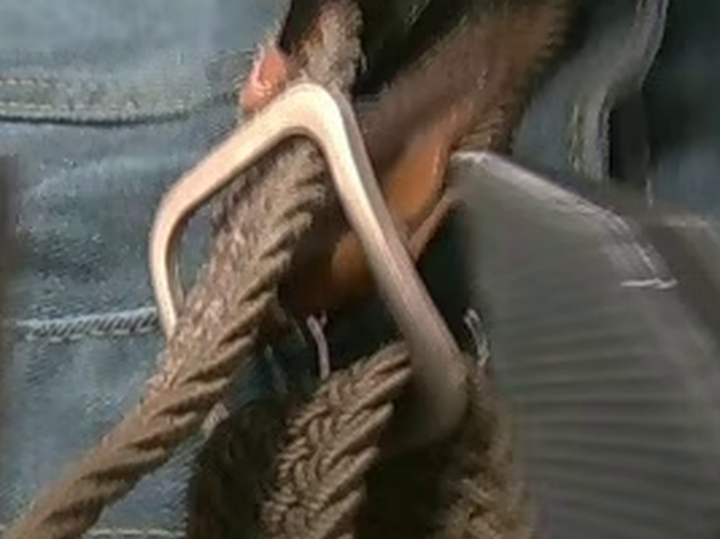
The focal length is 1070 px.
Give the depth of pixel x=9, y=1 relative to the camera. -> 25.2 centimetres
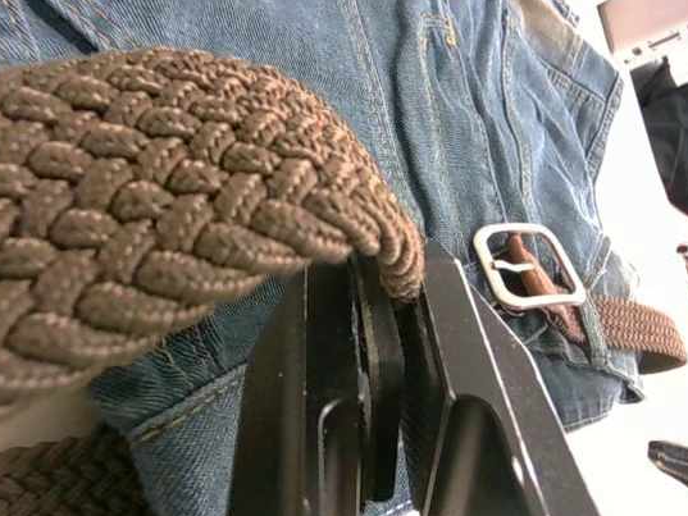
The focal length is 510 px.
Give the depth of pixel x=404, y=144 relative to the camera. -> 22.6 centimetres
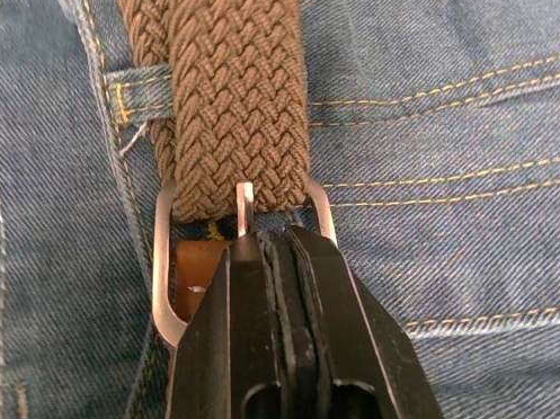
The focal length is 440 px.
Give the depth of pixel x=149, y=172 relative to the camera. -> 10.9 centimetres
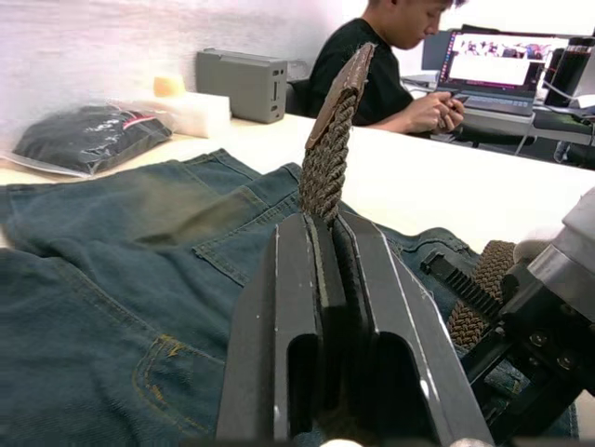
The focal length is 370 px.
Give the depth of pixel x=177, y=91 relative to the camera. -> 66.7 centimetres
